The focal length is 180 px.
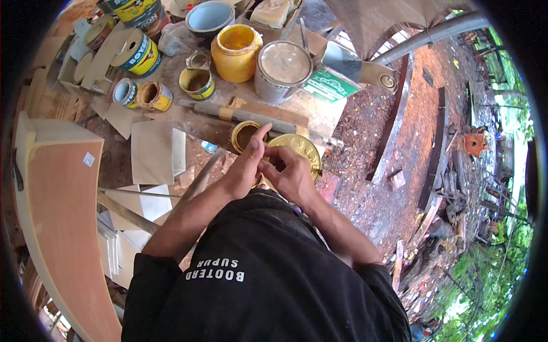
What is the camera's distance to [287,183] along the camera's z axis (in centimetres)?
31.7

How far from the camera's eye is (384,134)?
1673 mm

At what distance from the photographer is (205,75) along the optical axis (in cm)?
55.0

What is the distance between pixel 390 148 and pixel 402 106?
61.9 cm

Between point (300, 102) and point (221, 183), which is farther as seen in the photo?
point (300, 102)

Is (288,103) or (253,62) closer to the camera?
(253,62)

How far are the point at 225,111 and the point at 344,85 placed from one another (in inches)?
15.73

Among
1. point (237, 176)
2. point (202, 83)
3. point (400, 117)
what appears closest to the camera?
point (237, 176)

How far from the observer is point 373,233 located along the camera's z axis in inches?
74.00

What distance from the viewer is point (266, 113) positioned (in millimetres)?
593

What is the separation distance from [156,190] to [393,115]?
254.0cm

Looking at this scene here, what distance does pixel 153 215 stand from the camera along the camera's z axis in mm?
1057

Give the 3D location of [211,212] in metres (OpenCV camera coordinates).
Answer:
(-0.108, 0.058, 0.304)

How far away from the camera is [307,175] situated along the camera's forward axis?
0.331 meters

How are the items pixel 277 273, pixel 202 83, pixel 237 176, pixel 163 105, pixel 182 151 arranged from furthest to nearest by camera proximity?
pixel 182 151
pixel 202 83
pixel 163 105
pixel 237 176
pixel 277 273

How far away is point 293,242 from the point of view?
0.922 ft

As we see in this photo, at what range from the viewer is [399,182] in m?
1.726

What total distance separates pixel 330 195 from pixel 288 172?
137.2 centimetres

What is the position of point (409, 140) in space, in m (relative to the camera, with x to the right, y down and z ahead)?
(1.876, -0.543, 1.781)

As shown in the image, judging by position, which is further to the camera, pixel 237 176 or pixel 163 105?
pixel 163 105

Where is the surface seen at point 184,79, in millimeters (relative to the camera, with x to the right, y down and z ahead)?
(-289, -338, 468)

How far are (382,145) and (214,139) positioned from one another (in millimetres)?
1807

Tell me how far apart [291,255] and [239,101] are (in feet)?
1.804
